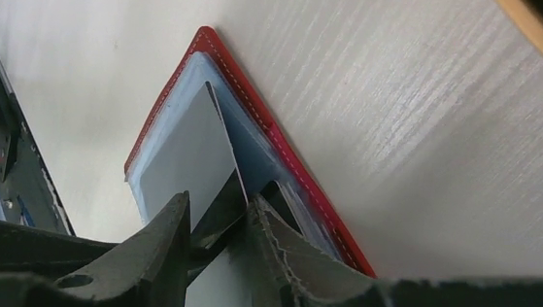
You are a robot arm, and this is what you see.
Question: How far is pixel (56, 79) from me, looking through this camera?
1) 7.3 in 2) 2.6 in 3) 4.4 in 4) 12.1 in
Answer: 4) 12.1 in

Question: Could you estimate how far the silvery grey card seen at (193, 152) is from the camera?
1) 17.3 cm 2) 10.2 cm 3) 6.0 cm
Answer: 1) 17.3 cm

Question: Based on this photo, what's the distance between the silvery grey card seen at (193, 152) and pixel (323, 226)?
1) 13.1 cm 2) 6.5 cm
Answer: 2) 6.5 cm

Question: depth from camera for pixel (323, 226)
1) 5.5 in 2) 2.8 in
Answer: 1) 5.5 in

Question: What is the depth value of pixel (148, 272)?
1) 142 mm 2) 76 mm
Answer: 2) 76 mm

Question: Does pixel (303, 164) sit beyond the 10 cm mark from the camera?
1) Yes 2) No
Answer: 1) Yes

